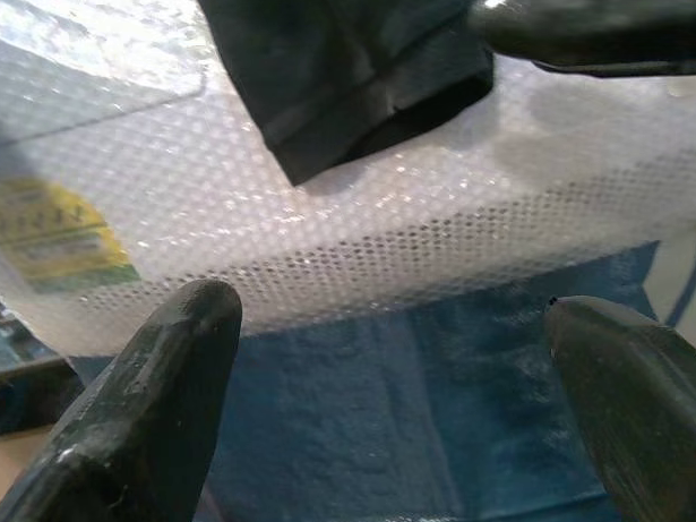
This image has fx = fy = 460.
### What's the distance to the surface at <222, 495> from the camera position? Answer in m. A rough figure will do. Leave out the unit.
0.38

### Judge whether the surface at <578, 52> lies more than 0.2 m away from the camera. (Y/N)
N

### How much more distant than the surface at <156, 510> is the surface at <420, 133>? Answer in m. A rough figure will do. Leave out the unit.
0.16

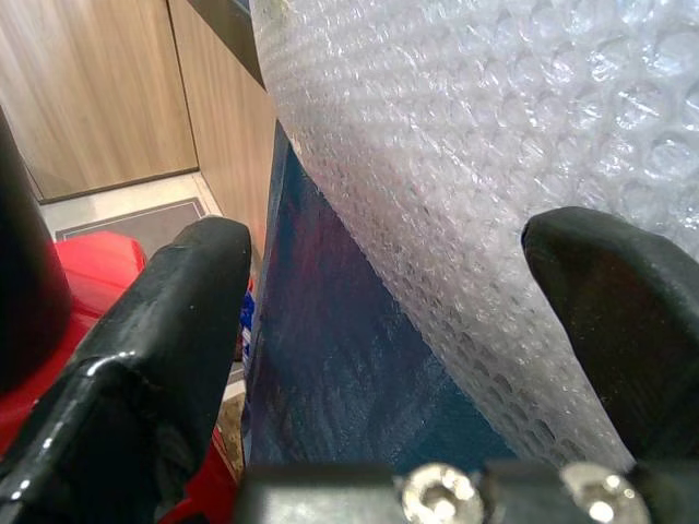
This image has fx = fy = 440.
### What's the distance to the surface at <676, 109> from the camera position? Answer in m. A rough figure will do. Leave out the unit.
0.08

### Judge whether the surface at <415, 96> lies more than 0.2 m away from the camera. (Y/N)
N

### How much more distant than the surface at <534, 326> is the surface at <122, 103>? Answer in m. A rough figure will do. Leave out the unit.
0.86

